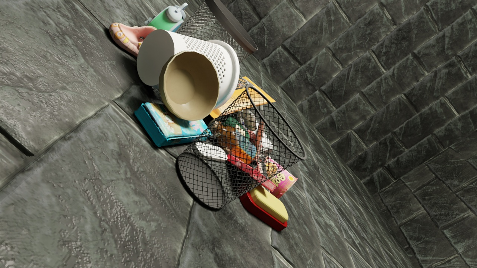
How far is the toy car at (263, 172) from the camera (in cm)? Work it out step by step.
Edges: (259, 154), (263, 186)
True size parallel to the image plane ≈ 9.2 cm
Size in pixels = √((263 - 259)² + (186 - 154)²) = 32 px
Focal length ≈ 340 px
Depth = focal length · true size / size in pixels = 340 · 9.2 / 32 = 97.7 cm
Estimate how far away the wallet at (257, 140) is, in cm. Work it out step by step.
Edges: (259, 122), (257, 164)
True size parallel to the image plane ≈ 12.6 cm
Size in pixels = √((259 - 257)² + (164 - 122)²) = 42 px
Depth = focal length · true size / size in pixels = 340 · 12.6 / 42 = 102.0 cm
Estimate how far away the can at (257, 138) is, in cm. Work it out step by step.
Edges: (250, 116), (266, 156)
True size parallel to the image plane ≈ 14.1 cm
Size in pixels = √((266 - 250)² + (156 - 116)²) = 43 px
Depth = focal length · true size / size in pixels = 340 · 14.1 / 43 = 111.5 cm
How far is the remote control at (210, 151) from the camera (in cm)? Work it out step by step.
Edges: (195, 149), (227, 155)
True size parallel to the image plane ≈ 8.2 cm
Size in pixels = √((227 - 195)² + (155 - 149)²) = 33 px
Depth = focal length · true size / size in pixels = 340 · 8.2 / 33 = 84.5 cm
